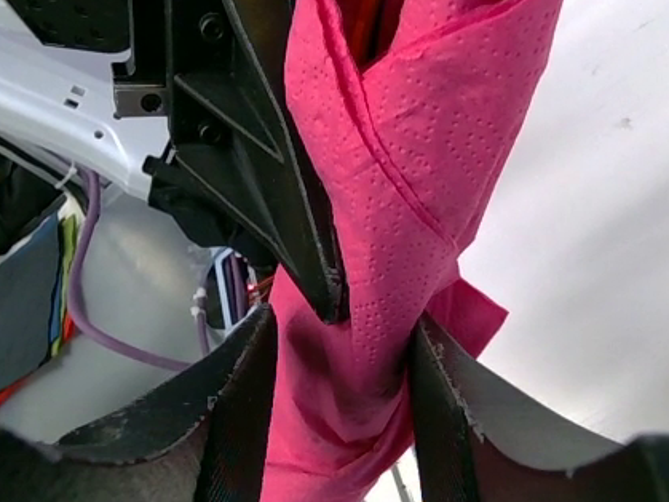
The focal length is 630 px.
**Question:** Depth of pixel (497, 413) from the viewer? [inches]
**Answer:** 3 inches

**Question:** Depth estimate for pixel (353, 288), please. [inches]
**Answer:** 5 inches

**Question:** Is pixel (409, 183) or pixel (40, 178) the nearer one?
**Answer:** pixel (409, 183)

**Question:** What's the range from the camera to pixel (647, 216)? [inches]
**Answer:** 14 inches

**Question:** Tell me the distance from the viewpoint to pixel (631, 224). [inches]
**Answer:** 15 inches

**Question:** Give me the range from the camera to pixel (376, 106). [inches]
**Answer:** 4 inches

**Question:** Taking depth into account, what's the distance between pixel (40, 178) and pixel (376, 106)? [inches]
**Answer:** 32 inches

